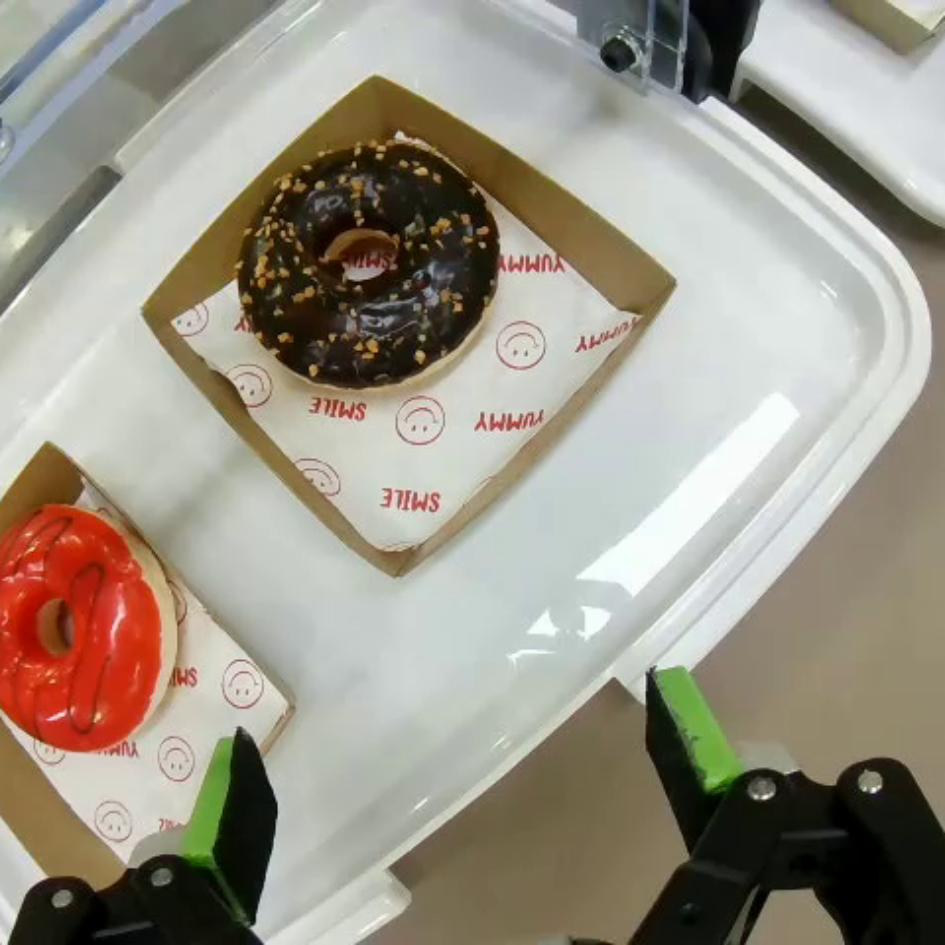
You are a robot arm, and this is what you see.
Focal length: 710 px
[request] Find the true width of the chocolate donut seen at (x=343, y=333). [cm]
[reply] It measures about 9.4 centimeters.
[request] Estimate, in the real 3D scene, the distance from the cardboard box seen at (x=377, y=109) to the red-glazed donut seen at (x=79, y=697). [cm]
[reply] approx 25.3 centimeters
